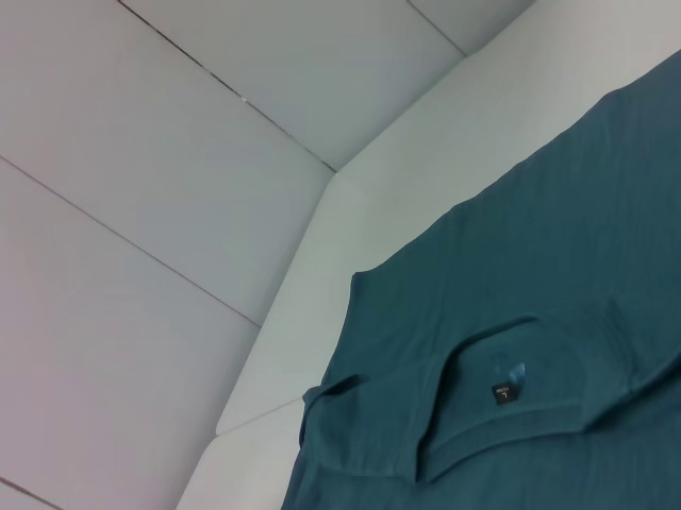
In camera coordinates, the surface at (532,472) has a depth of 39 cm.
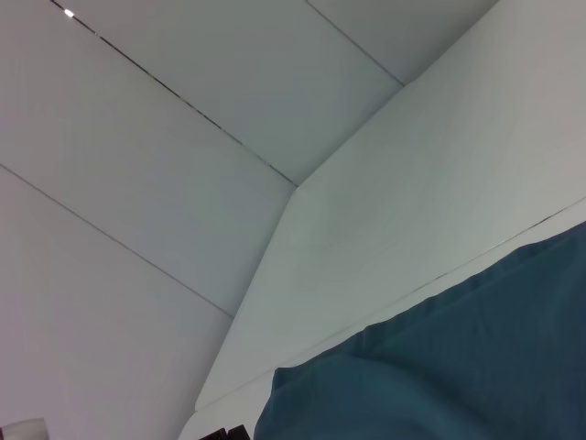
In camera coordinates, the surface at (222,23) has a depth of 108 cm.
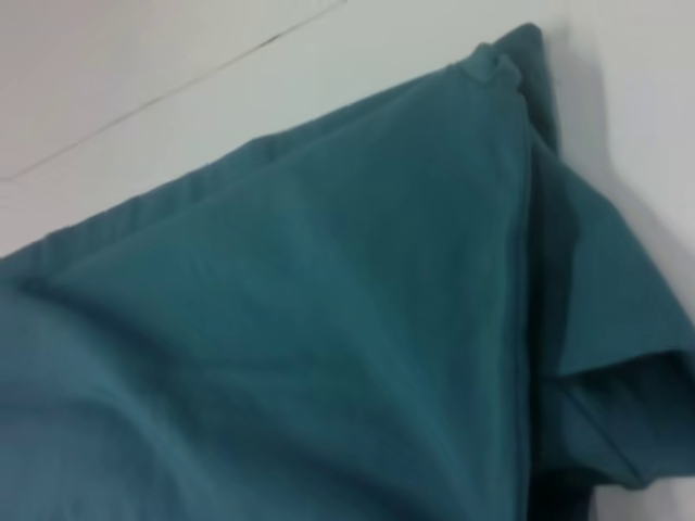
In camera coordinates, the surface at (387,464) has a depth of 25 cm.
